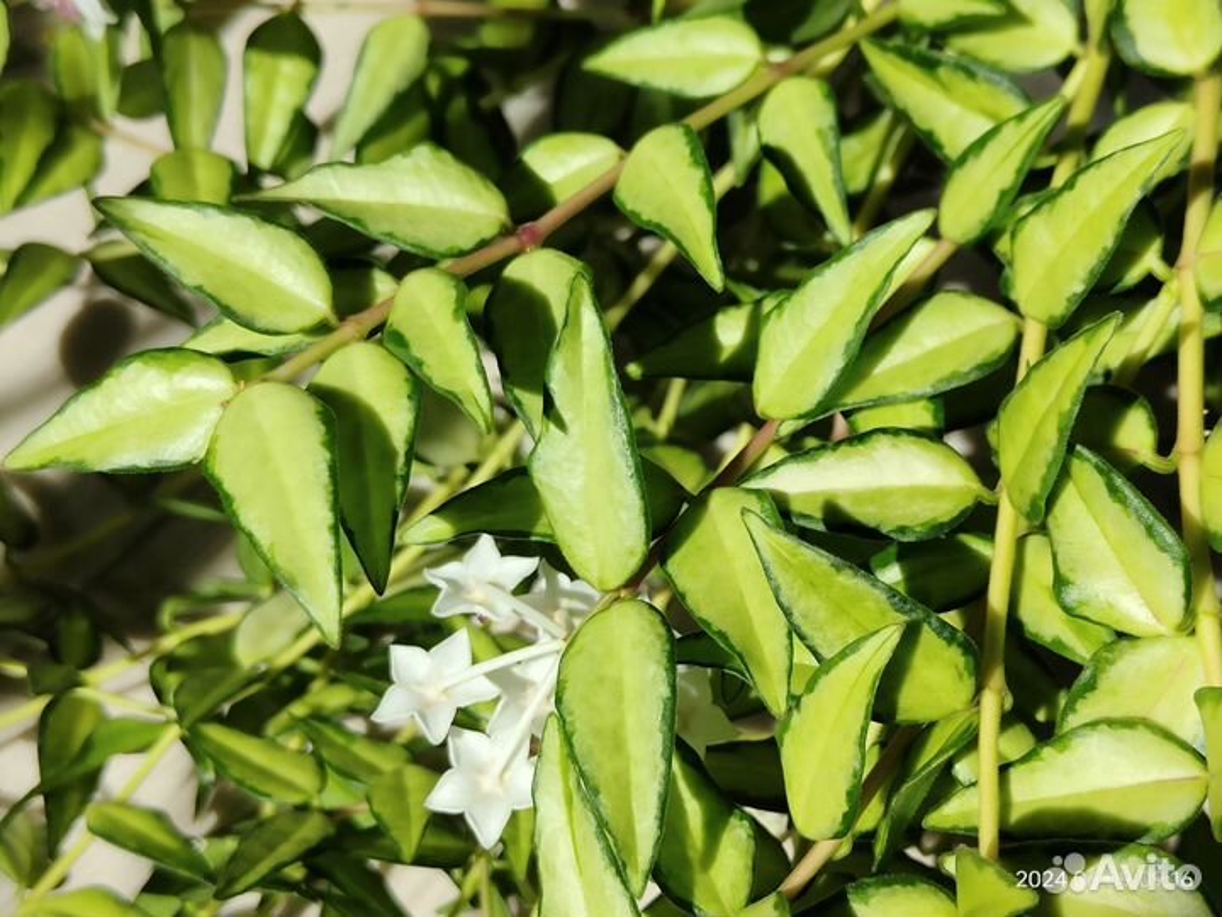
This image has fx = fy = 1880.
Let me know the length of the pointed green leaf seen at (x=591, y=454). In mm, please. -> roughly 43 millimetres
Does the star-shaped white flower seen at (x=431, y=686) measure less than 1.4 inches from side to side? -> yes
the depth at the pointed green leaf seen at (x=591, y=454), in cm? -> roughly 26.2 centimetres
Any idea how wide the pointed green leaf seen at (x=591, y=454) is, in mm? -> roughly 15 millimetres
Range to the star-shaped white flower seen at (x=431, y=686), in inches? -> roughly 11.8 inches
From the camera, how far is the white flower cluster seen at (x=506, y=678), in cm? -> roughly 30.4 centimetres
